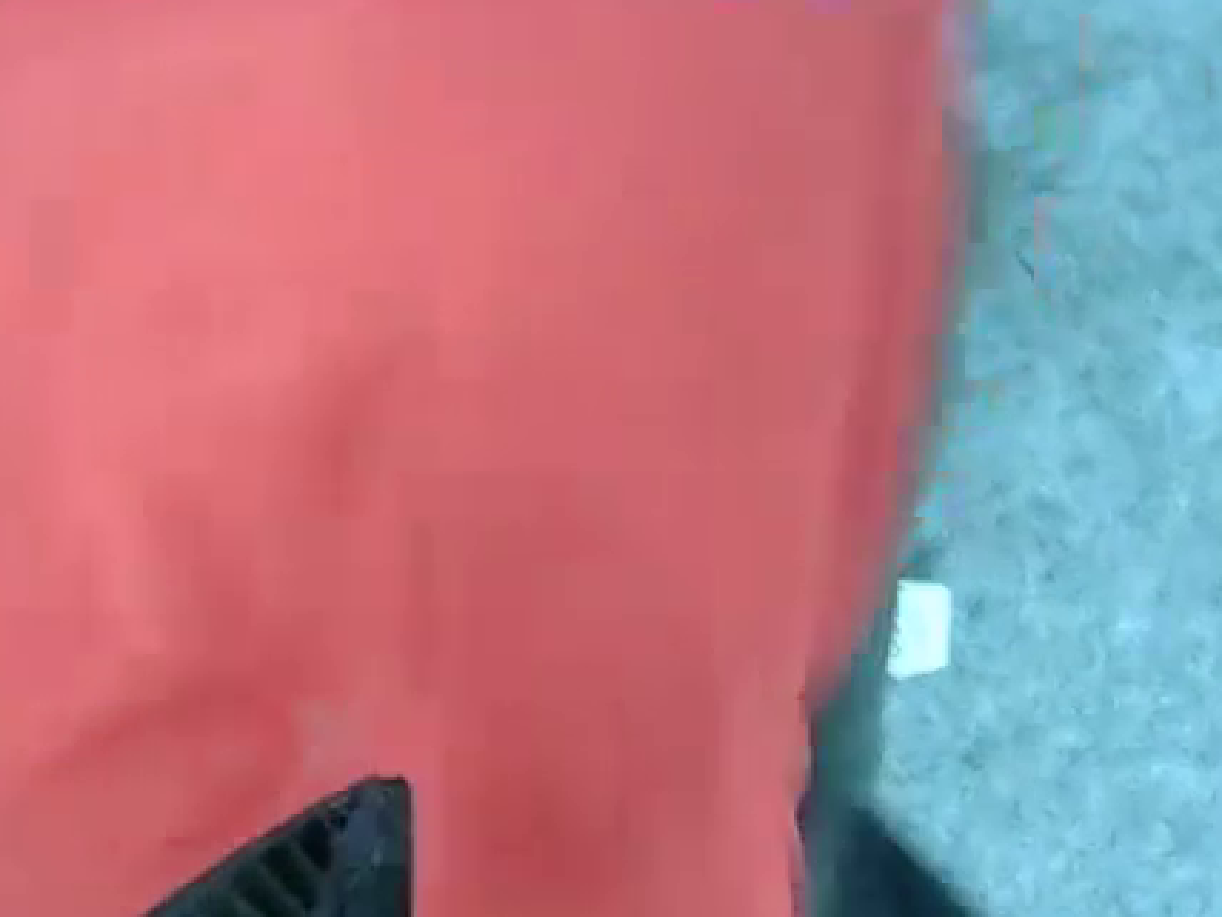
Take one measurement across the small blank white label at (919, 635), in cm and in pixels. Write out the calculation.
Physical size ≈ 1.7 cm
Opposite edges: (919, 581), (919, 675)
Size in the image = 675 - 581 = 94 px
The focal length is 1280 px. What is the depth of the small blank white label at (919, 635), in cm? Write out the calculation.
Distance = focal length * physical size / size in the image = 1280 * 1.7 / 94 = 23.1 cm
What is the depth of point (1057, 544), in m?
0.238
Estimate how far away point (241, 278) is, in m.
0.174
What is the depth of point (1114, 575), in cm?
24.2
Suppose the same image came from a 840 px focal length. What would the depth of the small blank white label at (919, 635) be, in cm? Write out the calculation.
Distance = focal length * physical size / size in the image = 840 * 1.7 / 94 = 15.2 cm
